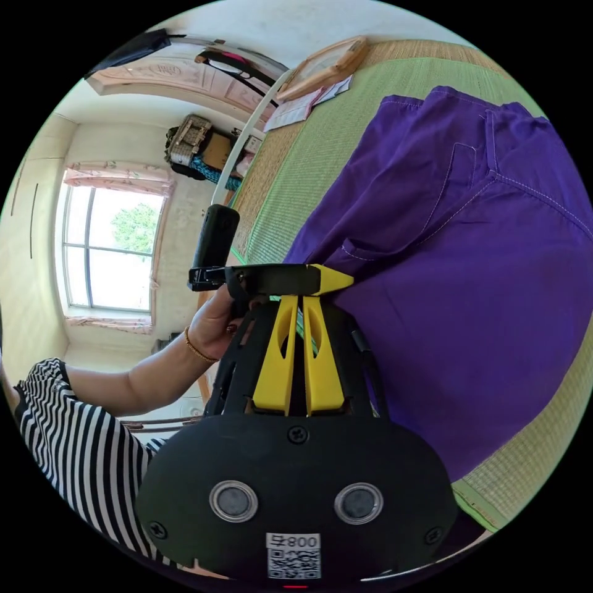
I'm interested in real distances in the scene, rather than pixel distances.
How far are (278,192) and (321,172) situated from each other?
0.164 metres

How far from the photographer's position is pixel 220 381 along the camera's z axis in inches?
2.61

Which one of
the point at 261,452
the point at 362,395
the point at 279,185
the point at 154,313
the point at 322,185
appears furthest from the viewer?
the point at 154,313

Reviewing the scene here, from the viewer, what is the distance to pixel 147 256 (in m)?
2.328

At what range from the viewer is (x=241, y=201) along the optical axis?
0.647 metres

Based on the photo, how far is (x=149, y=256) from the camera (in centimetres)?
234.4

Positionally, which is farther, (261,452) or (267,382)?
(267,382)

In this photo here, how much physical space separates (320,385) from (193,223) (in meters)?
3.275

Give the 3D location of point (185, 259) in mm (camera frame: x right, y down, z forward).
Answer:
(-2065, -738, 2681)

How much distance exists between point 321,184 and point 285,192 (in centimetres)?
13.3

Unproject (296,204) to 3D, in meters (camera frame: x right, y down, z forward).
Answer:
(-0.008, -0.224, 0.371)

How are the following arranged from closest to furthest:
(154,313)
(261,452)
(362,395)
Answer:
1. (261,452)
2. (362,395)
3. (154,313)

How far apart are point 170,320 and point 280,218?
3760mm

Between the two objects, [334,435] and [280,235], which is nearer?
[334,435]

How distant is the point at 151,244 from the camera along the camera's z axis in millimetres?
2284

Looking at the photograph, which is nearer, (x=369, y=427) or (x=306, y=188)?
(x=369, y=427)

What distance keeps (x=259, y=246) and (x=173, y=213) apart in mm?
2914

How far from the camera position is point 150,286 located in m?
2.527

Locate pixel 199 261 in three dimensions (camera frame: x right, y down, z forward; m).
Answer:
(-0.121, -0.047, 0.187)

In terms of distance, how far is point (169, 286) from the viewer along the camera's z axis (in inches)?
107.98

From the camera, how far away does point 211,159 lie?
1.563 meters

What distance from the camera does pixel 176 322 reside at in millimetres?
3115

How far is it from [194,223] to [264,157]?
2606 mm
